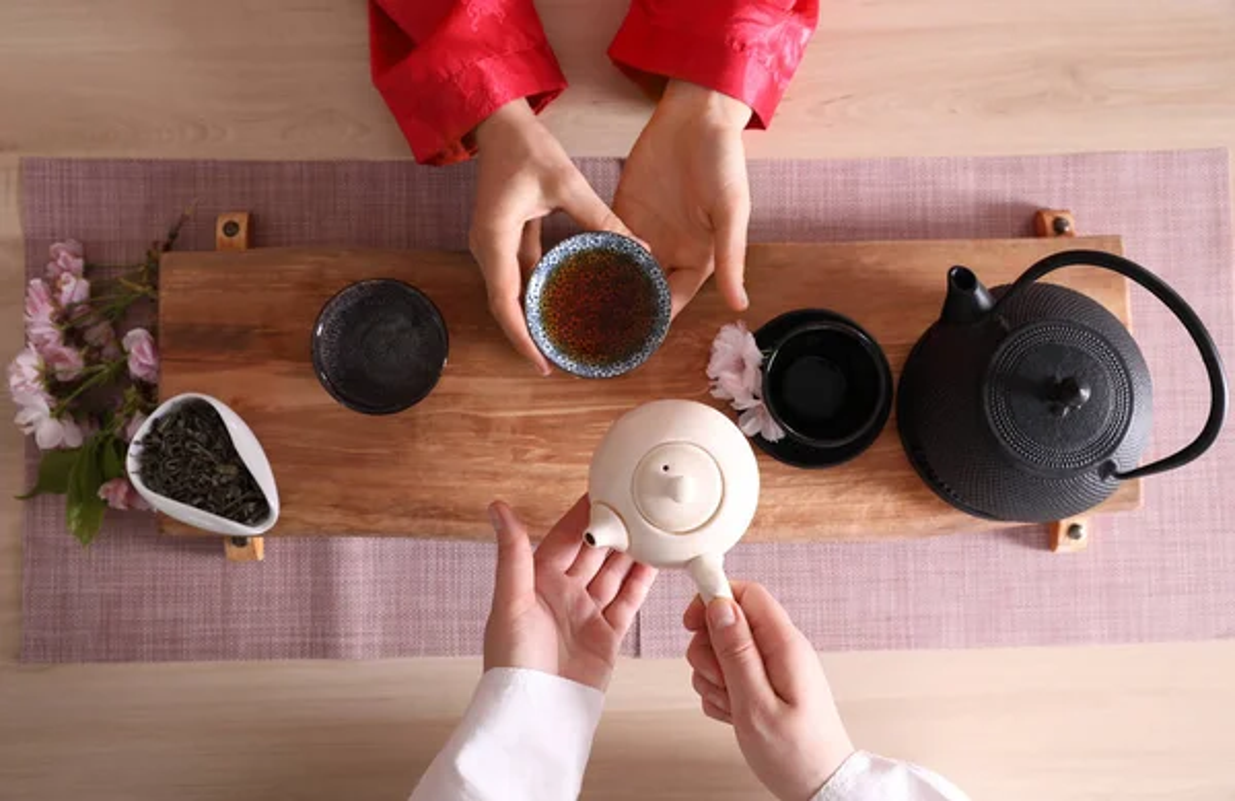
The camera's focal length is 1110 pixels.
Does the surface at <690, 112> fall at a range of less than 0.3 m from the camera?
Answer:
No.
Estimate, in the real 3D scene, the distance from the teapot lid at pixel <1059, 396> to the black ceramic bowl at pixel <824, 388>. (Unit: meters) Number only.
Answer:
0.144
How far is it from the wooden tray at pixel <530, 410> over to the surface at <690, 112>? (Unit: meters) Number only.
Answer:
0.215
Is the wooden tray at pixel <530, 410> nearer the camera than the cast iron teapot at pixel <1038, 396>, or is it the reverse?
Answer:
cast iron teapot
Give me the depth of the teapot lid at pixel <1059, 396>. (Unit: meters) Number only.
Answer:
0.578
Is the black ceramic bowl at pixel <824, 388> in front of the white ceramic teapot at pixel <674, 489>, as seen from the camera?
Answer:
No.
